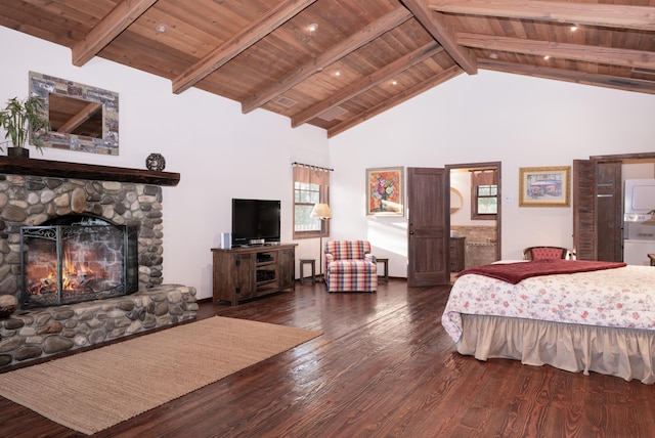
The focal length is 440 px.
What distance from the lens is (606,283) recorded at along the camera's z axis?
3.37 meters

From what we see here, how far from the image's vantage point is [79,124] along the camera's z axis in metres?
4.60

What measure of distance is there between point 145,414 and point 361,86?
5.53 meters

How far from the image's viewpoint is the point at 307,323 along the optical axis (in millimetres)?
4812

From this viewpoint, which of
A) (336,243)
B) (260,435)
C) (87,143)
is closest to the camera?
(260,435)

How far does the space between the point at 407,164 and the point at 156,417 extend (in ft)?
20.7

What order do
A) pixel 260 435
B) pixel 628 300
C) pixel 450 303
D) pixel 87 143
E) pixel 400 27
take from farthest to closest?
pixel 400 27, pixel 87 143, pixel 450 303, pixel 628 300, pixel 260 435

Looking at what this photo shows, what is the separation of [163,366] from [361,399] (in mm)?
1603

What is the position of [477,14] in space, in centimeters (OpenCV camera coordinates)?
(148, -202, 439)

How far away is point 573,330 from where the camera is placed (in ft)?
11.0

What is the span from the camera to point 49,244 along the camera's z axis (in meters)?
4.17

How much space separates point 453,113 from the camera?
7598 mm

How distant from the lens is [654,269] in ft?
13.3

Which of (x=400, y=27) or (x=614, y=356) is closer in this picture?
(x=614, y=356)

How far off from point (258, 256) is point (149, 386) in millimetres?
3306

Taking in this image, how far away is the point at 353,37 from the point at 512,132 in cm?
334

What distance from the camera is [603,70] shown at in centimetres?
591

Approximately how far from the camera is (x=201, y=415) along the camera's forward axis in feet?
8.61

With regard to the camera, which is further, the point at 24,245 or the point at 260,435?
the point at 24,245

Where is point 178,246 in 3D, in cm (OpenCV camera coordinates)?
(-191, 35, 568)

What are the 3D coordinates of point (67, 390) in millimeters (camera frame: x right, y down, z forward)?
(-1744, 1148, 2971)

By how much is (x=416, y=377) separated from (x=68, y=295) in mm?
3345

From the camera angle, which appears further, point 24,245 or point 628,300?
point 24,245
